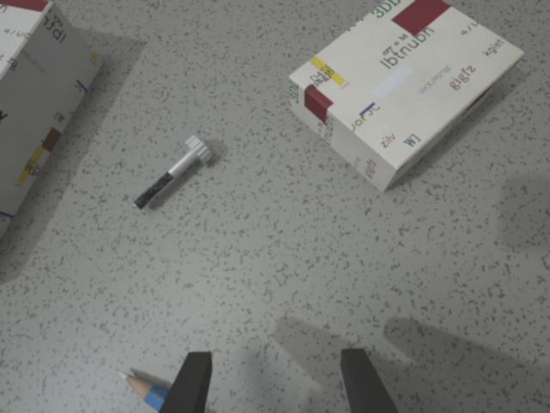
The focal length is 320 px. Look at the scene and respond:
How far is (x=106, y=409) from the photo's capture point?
13.1 centimetres

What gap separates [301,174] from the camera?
0.16 meters

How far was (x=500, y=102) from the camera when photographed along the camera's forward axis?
16.1 centimetres

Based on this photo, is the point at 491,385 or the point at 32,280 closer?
the point at 491,385

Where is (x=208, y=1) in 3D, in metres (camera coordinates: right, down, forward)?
(-0.041, -0.127, 0.200)

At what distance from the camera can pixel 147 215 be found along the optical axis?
0.514 ft

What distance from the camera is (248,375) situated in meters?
0.13

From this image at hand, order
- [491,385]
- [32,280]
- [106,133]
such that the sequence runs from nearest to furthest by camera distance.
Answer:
[491,385] → [32,280] → [106,133]

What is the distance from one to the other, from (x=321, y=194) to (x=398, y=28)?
0.08 m

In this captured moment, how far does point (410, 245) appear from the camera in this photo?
14.2 cm

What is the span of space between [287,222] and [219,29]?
126 millimetres

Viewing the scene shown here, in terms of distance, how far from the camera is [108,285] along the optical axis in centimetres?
14.7

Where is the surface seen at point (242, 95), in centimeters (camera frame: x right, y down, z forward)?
(-1.7, -6.0, 17.5)

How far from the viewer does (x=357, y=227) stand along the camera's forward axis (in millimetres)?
146

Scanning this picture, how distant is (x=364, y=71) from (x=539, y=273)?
0.11 metres

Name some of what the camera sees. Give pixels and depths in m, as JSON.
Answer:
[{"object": "bolt", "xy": [175, 169], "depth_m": 0.153}, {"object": "box", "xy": [399, 83], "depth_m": 0.138}]

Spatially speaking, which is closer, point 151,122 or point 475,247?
point 475,247
